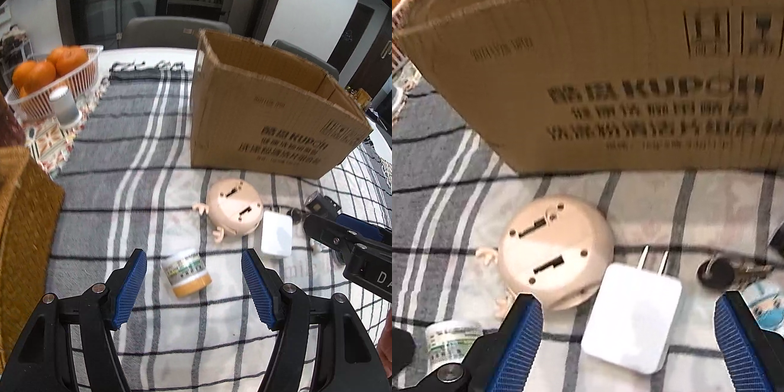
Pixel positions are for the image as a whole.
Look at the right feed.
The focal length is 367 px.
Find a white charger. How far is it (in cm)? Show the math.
Position in the image: (634, 318)
Edges: (598, 294), (673, 319)
Size in the image = √((673 - 598)² + (319 - 294)²) = 79 px
Physical size ≈ 4.4 cm
Distance from the camera = focal length × physical size / size in the image = 367 × 4.4 / 79 = 20.4 cm
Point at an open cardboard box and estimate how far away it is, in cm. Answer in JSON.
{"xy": [656, 58], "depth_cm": 14.1}
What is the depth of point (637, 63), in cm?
14.5
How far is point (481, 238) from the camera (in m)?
0.259
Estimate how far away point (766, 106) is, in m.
0.161
